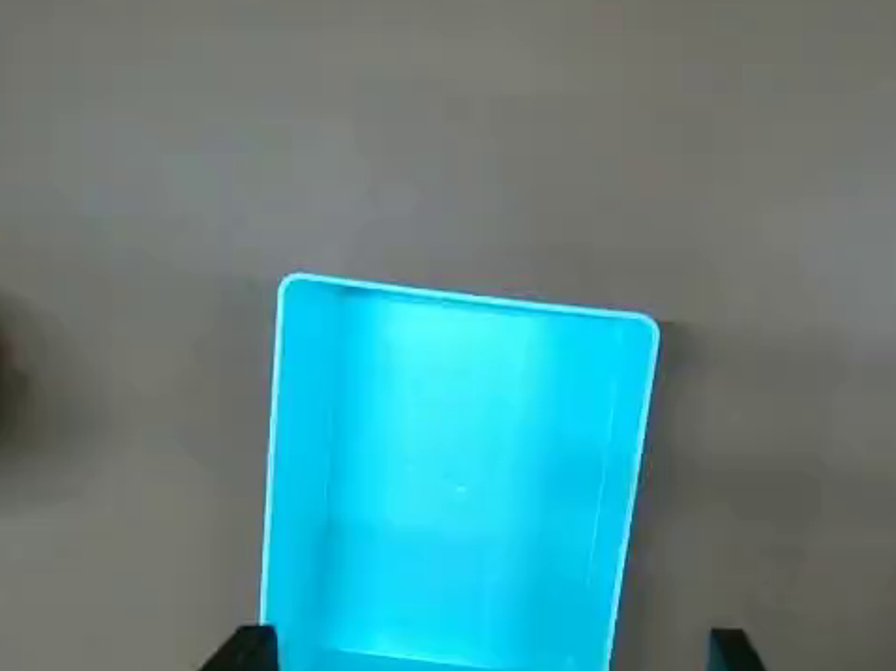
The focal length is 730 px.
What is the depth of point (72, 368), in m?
0.56
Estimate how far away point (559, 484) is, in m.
0.57
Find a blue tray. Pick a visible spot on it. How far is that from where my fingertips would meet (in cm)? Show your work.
Where the fingertips would meet: pixel (497, 640), depth ≈ 15.6 cm
Blue tray: pixel (458, 505), depth ≈ 57.9 cm
Forward = object depth - fingertip depth = 57.9 - 15.6 = 42.3 cm
Right of the fingertips ≈ -5.3 cm
Down from the fingertips ≈ 3.0 cm
Distance = sqrt(forward^2 + right^2 + down^2) = sqrt(42.3^2 + (-5.3)^2 + 3.0^2) = 42.7 cm
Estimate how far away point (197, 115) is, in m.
0.53
